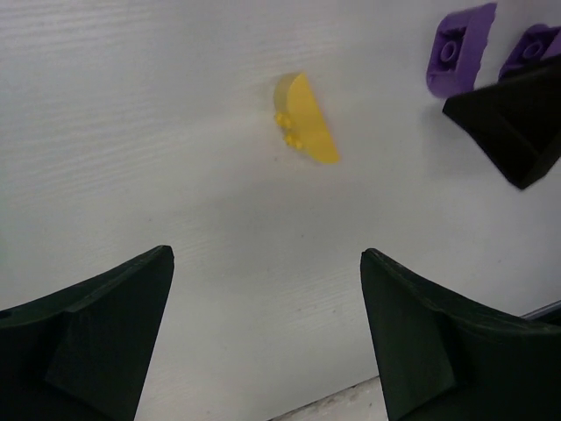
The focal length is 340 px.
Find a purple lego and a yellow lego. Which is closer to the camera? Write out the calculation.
Purple lego: pixel (460, 39), depth: about 24.1 cm
Yellow lego: pixel (299, 117), depth: about 21.5 cm
Comparison: 21.5 < 24.1
Answer: yellow lego
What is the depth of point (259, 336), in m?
0.30
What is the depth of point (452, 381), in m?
0.07
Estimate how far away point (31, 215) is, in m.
0.22
